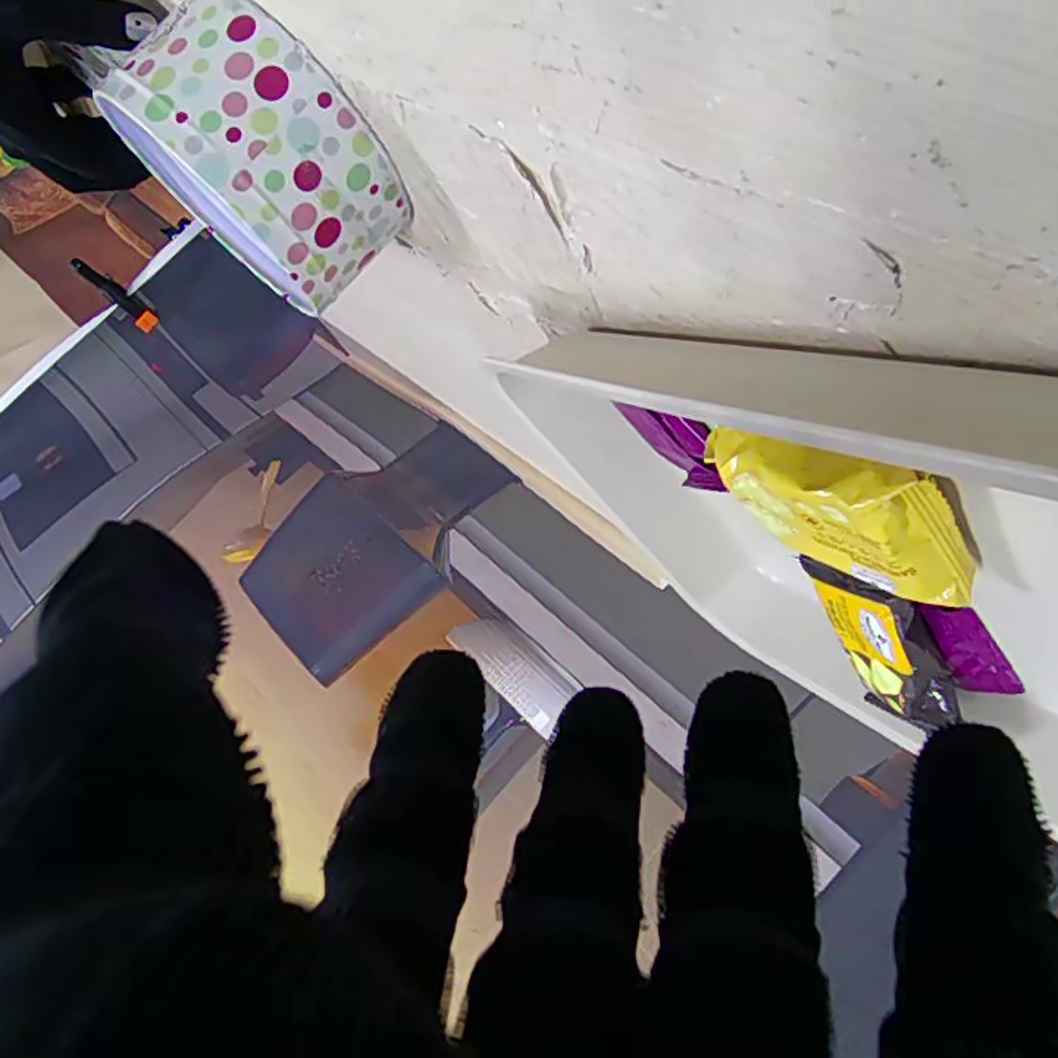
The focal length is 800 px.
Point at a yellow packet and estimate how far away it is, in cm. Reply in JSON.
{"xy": [857, 512], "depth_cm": 22.2}
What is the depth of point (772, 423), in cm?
19.1
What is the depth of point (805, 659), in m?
0.396
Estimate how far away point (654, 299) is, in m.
0.278
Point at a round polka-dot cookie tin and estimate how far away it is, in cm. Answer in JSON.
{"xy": [224, 105], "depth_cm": 32.3}
